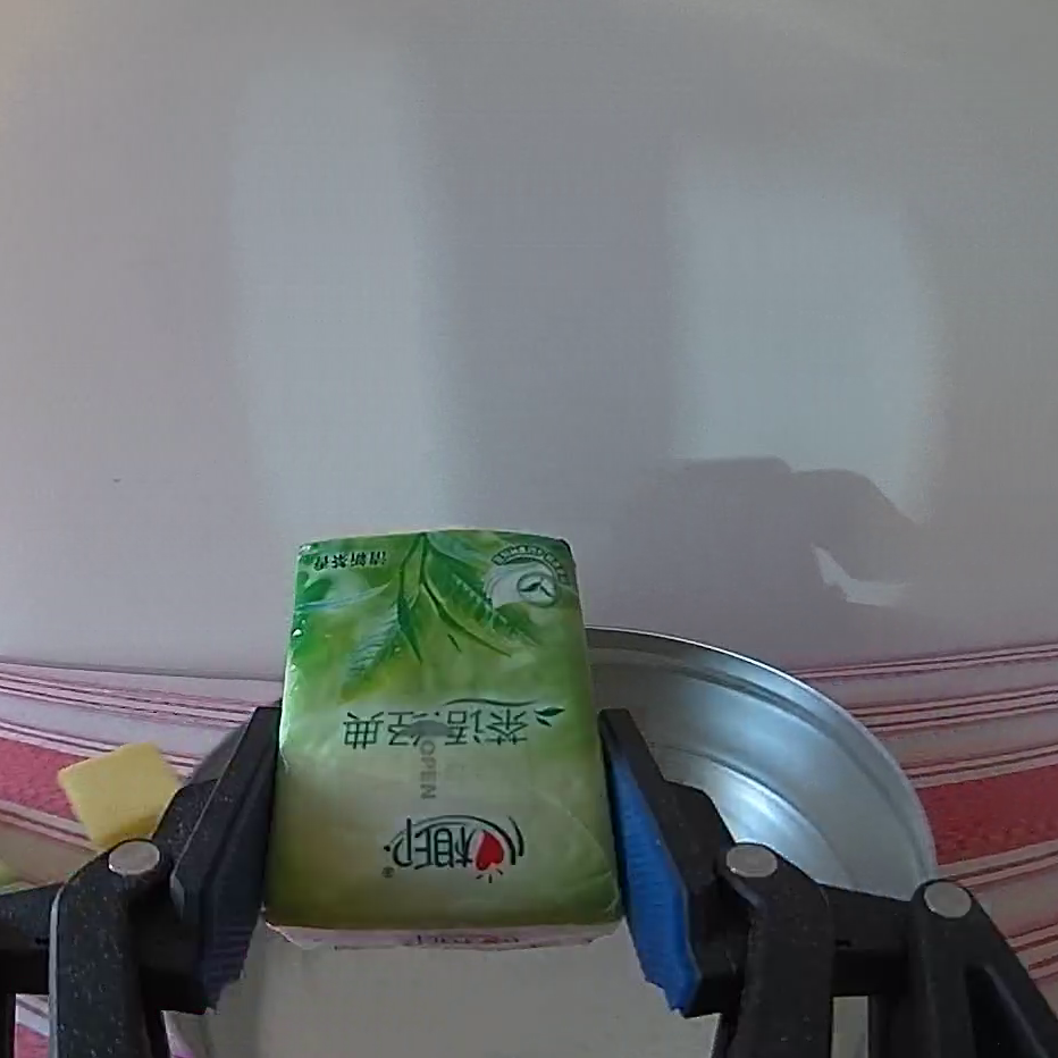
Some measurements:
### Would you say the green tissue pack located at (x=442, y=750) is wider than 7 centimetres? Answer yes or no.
no

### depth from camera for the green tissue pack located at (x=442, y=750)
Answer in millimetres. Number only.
100

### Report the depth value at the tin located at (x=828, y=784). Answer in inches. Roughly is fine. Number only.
9

